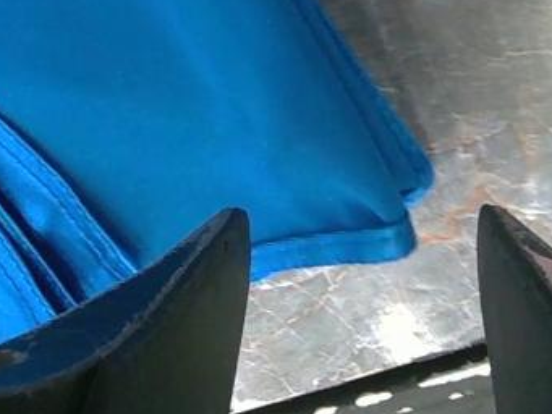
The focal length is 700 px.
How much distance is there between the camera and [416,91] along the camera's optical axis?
16.7cm

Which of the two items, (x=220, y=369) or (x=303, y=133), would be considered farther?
(x=303, y=133)

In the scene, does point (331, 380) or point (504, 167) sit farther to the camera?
point (331, 380)

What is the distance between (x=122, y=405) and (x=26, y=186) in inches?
5.07

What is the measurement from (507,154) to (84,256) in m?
0.117

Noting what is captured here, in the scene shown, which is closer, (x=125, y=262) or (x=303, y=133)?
(x=303, y=133)

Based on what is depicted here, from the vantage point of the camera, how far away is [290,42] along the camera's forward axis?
0.160 meters

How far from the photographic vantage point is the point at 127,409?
0.079 metres

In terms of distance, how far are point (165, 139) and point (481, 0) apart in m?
0.085

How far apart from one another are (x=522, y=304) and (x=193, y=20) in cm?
10.1

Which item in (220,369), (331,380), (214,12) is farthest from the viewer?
(331,380)

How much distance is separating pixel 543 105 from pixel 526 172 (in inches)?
0.74

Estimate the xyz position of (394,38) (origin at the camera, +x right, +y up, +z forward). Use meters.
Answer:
(0.028, 0.040, 0.161)

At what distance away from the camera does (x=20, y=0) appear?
0.551 ft

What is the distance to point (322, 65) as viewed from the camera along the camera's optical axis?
16.3cm

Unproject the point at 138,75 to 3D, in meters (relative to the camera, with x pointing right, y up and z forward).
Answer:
(-0.033, 0.032, 0.173)

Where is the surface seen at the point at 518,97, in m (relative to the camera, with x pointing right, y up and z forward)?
(0.059, 0.026, 0.163)

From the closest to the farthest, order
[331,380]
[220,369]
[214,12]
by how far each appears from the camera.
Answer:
[220,369], [214,12], [331,380]

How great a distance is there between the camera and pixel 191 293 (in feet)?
0.340

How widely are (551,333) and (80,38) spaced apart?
0.130 metres

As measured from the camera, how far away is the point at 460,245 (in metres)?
0.188

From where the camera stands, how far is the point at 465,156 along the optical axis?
174mm

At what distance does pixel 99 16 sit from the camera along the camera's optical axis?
0.549ft
